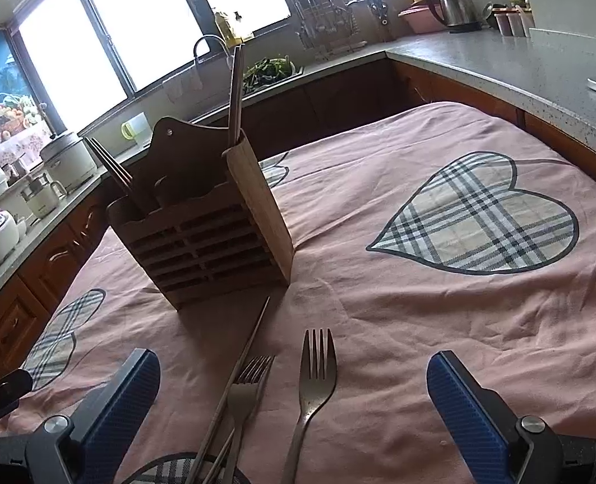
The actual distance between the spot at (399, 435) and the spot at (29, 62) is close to 292.2 centimeters.
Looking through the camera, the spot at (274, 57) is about 165.5 centimeters away.
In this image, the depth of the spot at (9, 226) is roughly 104.9 centimeters.
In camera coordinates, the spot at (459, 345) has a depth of 20.0 centimeters.
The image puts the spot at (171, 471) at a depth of 19.5 centimeters.
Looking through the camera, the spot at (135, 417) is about 8.7 centimeters away.
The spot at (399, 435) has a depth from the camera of 16.6 centimeters.
